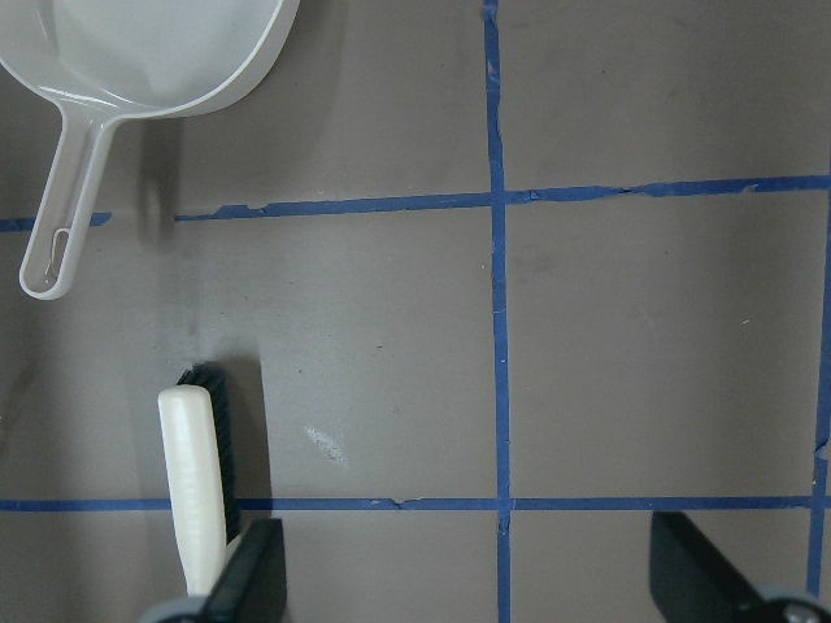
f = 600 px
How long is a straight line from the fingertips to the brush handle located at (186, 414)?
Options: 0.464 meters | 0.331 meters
0.331 meters
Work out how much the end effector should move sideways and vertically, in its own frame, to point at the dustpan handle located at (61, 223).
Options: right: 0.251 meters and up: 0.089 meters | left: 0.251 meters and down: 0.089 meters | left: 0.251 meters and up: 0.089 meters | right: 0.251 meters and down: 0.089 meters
left: 0.251 meters and up: 0.089 meters
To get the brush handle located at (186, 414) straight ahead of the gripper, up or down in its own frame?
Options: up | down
down
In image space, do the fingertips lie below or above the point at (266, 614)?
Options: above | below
above
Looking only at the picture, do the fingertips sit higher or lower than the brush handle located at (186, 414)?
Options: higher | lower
lower
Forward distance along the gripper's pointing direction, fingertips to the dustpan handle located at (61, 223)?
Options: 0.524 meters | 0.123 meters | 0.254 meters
0.254 meters
